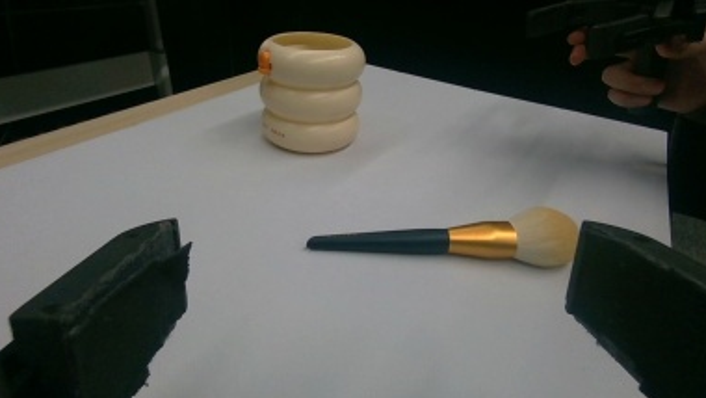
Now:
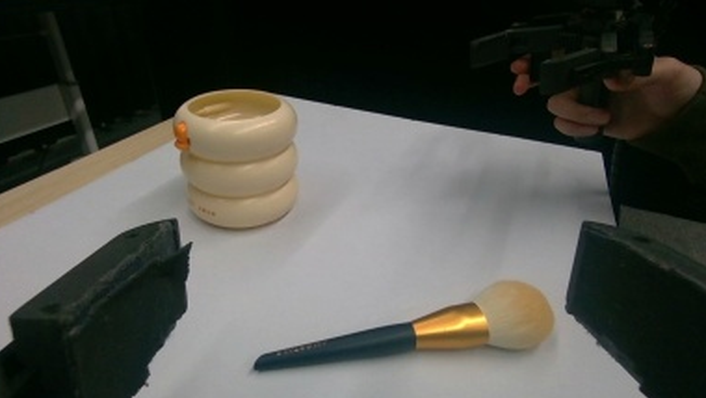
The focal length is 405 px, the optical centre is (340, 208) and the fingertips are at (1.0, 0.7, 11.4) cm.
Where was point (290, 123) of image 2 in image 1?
[358, 61]
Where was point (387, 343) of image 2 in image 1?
[423, 242]
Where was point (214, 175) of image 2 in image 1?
[288, 100]
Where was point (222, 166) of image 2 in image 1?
[295, 92]
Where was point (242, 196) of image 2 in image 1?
[309, 122]
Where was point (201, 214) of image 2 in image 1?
[272, 136]
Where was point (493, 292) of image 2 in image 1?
[527, 213]
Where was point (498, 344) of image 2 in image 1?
[524, 259]
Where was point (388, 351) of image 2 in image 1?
[423, 250]
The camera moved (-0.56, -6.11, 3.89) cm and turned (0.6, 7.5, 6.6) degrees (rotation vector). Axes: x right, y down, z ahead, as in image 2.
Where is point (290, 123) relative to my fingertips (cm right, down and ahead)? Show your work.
Match in image 1: (358, 61)
Lens distortion: small
Corrected for the turn = (358, 61) rotated by (-0.6, -7.5, -6.6) degrees = (288, 67)
Disparity in y = 67 - 123 = -56 px
Pixels from centre = 67 - 208 = -141 px
Depth = (focal length × move down - pixels from centre × move ahead) / disparity = (405 × (-6.11) - (-141) × 3.89) / (-56) = (-2474.55 - (-548.49)) / (-56) = -1926.06 / (-56) = 34.4 cm
Right of the camera = (x - centre x) × depth / focal length = (290 - 340) × 34.4 / 405 = -4.2 cm
Down from the camera = (y - centre y) × depth / focal length = (123 - 208) × 34.4 / 405 = -7.2 cm
From the fingertips = (right, down, depth) - fingertips = (-4.2, -7.2, 34.4) - (1.0, 0.7, 11.4) = (-5.2, -7.9, 23.0) cm
Between the fingers? no
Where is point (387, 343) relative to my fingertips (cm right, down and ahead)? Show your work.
Match in image 1: (423, 242)
Lens distortion: small
Corrected for the turn = (423, 242) rotated by (-0.6, -7.5, -6.6) degrees = (373, 239)
Disparity in y = 239 - 343 = -104 px
Pixels from centre = 239 - 208 = 31 px
Depth = (focal length × move down - pixels from centre × move ahead) / disparity = (405 × (-6.11) - 31 × 3.89) / (-104) = (-2474.55 - 120.59) / (-104) = -2595.14 / (-104) = 25.0 cm
Right of the camera = (x - centre x) × depth / focal length = (387 - 340) × 25.0 / 405 = 2.9 cm
Down from the camera = (y - centre y) × depth / focal length = (343 - 208) × 25.0 / 405 = 8.3 cm
From the fingertips = (right, down, depth) - fingertips = (2.9, 8.3, 25.0) - (1.0, 0.7, 11.4) = (1.9, 7.6, 13.6) cm
Between the fingers? no
